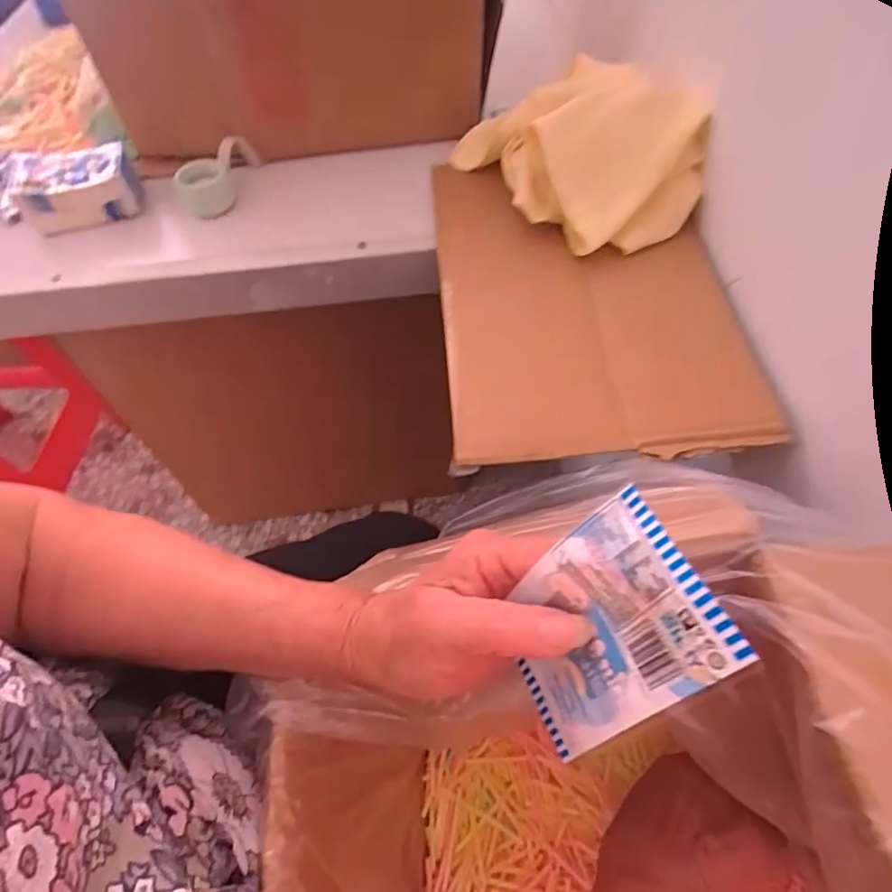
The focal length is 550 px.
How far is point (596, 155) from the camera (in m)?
0.47
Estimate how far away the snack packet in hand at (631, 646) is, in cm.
20.8
